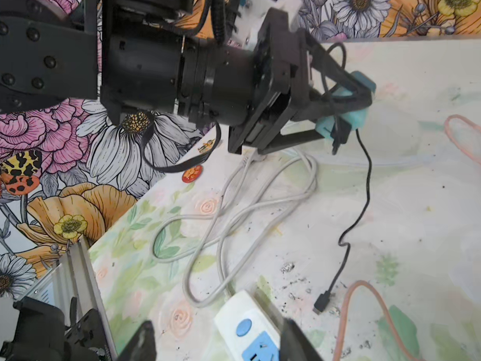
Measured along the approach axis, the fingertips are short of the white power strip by 12.0 centimeters.
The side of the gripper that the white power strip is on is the right.
